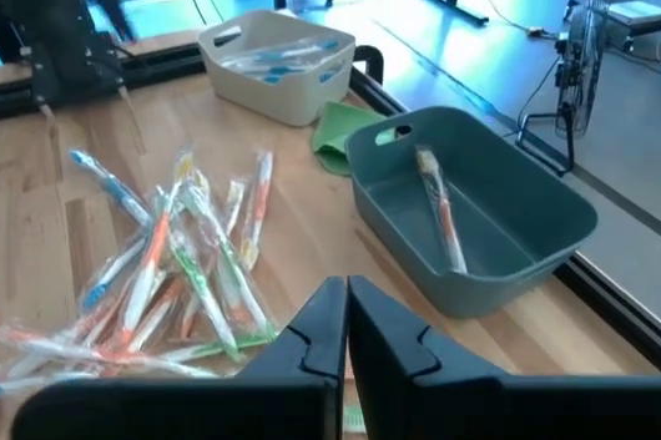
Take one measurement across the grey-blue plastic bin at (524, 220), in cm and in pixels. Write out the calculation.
True size ≈ 15.4 cm
Edges: (396, 259), (510, 146)
Size in the image = √((510 − 396)² + (259 − 146)²) = 161 px
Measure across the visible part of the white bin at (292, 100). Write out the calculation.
True size ≈ 21.9 cm
Edges: (199, 43), (347, 87)
Size in the image = √((347 − 199)² + (87 − 43)²) = 154 px
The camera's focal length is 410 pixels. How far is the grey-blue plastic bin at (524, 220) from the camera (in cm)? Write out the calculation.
Depth = focal length × true size ÷ size in the image = 410 × 15.4 ÷ 161 = 39.2 cm
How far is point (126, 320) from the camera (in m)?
0.320
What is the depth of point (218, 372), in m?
0.306
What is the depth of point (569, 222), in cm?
33.9
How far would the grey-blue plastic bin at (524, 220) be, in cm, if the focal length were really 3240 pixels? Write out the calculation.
Depth = focal length × true size ÷ size in the image = 3240 × 15.4 ÷ 161 = 309.9 cm
